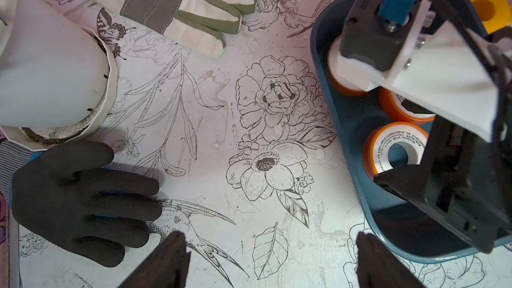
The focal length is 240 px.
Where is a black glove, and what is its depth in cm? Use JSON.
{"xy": [89, 206], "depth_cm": 27.2}
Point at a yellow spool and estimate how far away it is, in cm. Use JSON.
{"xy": [488, 0], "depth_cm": 27.4}
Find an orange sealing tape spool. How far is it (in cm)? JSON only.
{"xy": [404, 134], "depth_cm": 25.4}
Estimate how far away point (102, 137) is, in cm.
31.8
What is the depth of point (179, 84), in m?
0.321
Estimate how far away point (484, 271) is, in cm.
25.1
